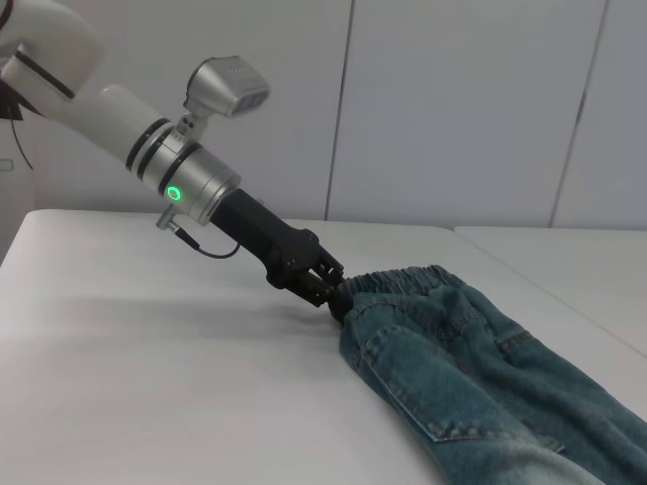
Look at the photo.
Input: the depth at pixel (430, 215)?
A: 94.9 cm
B: 57.7 cm
C: 156.1 cm
Output: A
Input: Looking at this photo, is pixel (95, 371) farther from the camera than pixel (479, 76)?
A: No
B: Yes
Output: A
Input: Please give distance of pixel (566, 192) from pixel (259, 309).
A: 125.8 cm
B: 64.0 cm
Output: B
Input: Give me the range from the camera to pixel (566, 192).
A: 61.8 cm
B: 100.9 cm
Output: B
Input: How much is the distance from pixel (430, 215) to pixel (479, 76)?
A: 21.6 cm
B: 31.3 cm
C: 45.5 cm
D: 66.1 cm
Output: A
Input: I'd like the distance from the camera to pixel (351, 291).
A: 17.8 cm
B: 55.4 cm
C: 31.4 cm
Output: B
